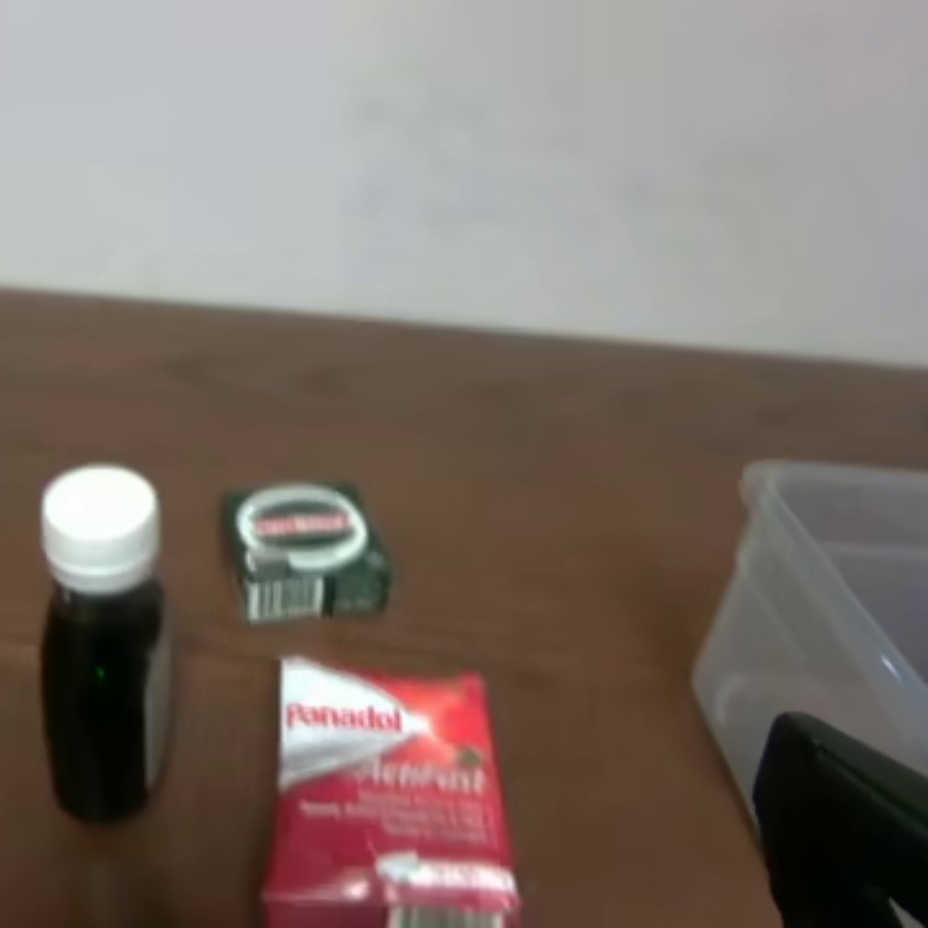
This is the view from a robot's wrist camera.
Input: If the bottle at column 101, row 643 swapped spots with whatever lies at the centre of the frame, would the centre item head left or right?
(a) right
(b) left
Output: (b)
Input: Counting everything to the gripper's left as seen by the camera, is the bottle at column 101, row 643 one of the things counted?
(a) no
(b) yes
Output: (b)
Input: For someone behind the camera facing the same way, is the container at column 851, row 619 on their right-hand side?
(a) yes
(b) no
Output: (a)
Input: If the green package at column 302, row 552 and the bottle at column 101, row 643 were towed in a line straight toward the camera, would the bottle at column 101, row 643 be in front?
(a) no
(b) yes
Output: (b)
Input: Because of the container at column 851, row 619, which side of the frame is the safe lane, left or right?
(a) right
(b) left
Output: (b)
